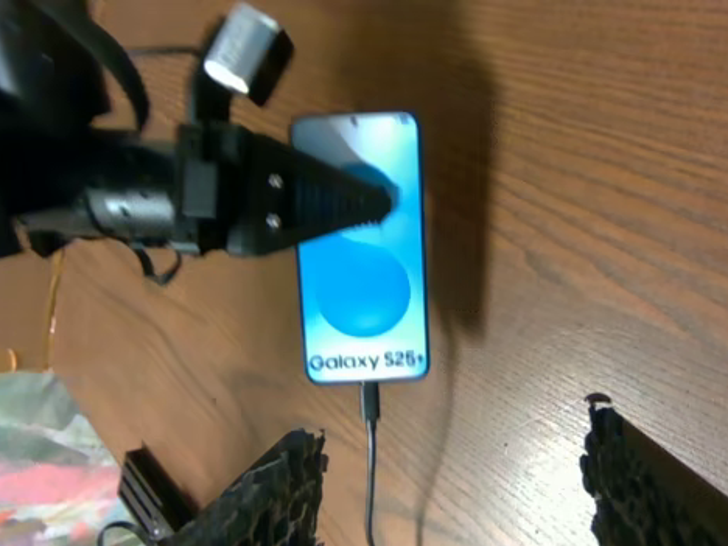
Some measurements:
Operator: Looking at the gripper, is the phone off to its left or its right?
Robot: Left
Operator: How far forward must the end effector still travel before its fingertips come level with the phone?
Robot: Around 7.5 inches
